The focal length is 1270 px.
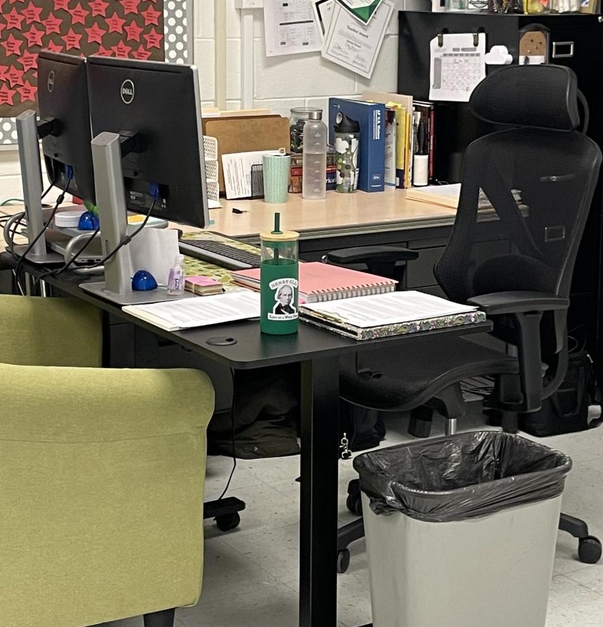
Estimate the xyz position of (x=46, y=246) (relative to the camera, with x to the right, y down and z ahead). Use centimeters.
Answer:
(-65, -17, 325)

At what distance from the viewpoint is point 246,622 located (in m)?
2.93

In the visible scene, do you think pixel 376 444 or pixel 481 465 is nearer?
pixel 481 465

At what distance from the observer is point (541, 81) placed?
319 cm

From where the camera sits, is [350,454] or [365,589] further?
[350,454]

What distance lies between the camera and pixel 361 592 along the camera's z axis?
3119 mm

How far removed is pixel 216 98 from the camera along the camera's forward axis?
4332mm

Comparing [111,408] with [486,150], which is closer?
[111,408]

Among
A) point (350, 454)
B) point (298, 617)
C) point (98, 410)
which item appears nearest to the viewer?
point (98, 410)

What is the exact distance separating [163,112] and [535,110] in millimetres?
1003

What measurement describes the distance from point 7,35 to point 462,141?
155cm

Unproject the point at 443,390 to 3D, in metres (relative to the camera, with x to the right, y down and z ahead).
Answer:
(0.34, 0.18, 3.01)

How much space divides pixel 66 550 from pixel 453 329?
2.92 ft

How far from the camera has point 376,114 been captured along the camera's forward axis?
14.1 ft

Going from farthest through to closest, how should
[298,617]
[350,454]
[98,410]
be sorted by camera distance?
[350,454]
[298,617]
[98,410]

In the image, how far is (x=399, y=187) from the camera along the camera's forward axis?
4427 millimetres

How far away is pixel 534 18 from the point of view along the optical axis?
4163 mm

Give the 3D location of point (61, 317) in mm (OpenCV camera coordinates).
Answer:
(-580, 11, 3074)

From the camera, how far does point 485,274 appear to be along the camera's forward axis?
3386 mm

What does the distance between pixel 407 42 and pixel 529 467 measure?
2.34m

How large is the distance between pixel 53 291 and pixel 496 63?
1.71 m

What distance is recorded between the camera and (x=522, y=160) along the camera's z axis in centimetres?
330

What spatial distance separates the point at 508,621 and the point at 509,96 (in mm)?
1407
